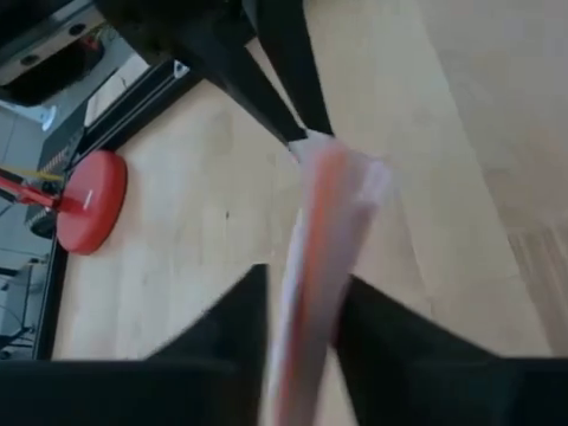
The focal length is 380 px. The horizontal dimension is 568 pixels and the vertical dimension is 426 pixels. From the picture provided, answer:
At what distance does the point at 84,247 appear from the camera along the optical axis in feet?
1.58

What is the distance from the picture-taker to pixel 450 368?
5.1cm

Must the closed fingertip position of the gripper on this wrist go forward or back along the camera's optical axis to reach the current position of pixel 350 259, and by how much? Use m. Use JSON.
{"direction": "back", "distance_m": 0.032}

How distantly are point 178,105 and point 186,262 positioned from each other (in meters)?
0.21

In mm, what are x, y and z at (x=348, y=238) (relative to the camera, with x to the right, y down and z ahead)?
(13, 5, 77)

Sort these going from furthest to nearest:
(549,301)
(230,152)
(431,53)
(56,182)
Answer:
1. (56,182)
2. (230,152)
3. (431,53)
4. (549,301)

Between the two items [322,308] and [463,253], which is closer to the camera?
[322,308]

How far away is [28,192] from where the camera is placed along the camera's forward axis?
0.47 metres

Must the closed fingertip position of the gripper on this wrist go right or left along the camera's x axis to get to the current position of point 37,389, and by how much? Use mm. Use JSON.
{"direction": "left", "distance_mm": 27}

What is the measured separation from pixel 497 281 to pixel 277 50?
156 mm

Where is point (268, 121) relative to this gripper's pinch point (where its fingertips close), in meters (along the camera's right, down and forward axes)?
(-0.009, -0.050, 0.018)

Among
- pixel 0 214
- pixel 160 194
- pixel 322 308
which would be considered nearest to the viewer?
pixel 322 308

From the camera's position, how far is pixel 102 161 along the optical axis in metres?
0.50

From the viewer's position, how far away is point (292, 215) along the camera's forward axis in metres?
0.29

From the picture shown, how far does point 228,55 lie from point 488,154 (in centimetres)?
16.3

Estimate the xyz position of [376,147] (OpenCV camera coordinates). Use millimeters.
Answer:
(63, -45, 265)

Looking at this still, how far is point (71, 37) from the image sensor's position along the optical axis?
135 millimetres

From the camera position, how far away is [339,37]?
0.32 m

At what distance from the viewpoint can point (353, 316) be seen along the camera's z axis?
83 millimetres

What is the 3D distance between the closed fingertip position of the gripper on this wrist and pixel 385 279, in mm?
136

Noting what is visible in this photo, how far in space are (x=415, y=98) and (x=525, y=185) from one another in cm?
9.1

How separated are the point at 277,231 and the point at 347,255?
0.22 metres

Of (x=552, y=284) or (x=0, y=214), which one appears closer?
(x=552, y=284)

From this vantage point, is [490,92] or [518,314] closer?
[518,314]

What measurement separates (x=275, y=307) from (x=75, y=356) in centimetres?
31.3

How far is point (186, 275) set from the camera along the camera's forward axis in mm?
354

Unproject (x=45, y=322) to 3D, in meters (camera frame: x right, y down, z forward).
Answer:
(-0.321, 0.147, 0.493)
